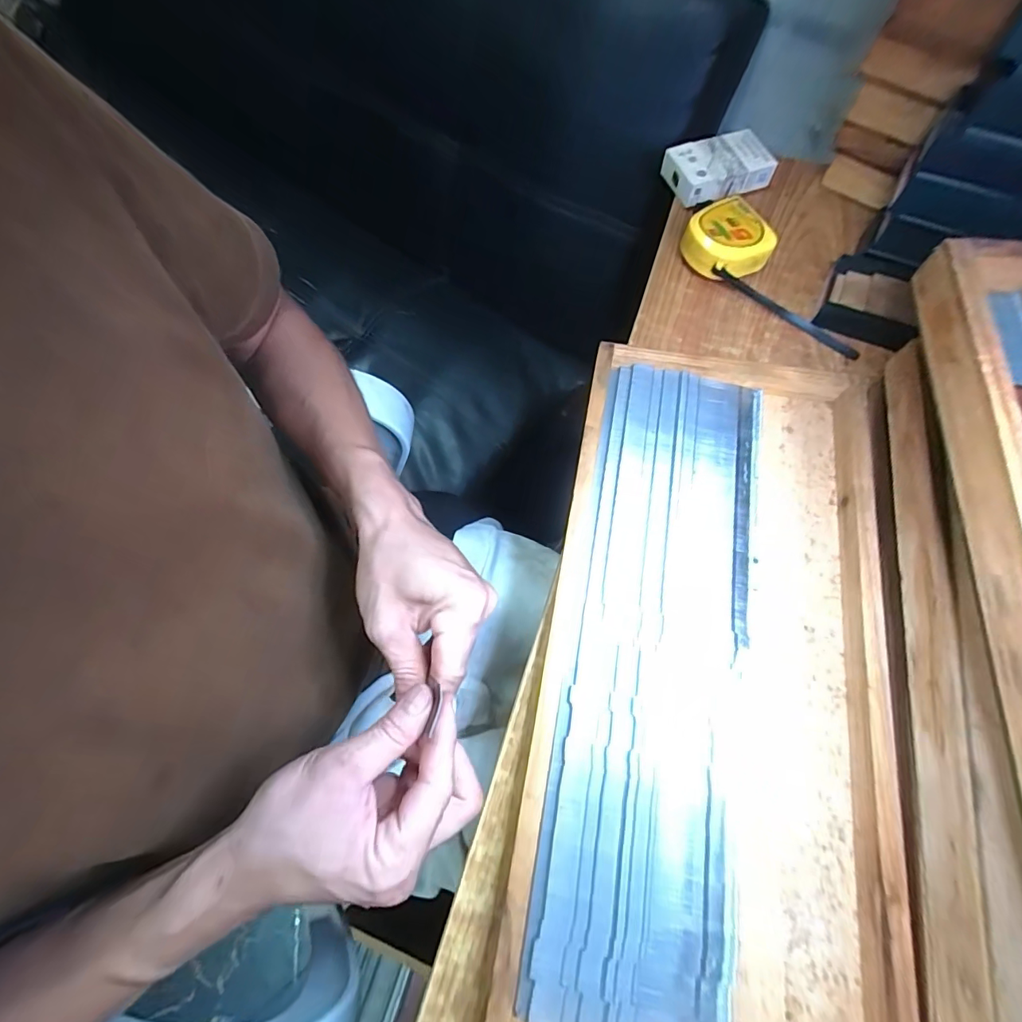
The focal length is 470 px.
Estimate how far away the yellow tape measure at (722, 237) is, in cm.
41.7
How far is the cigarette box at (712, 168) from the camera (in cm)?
46.3
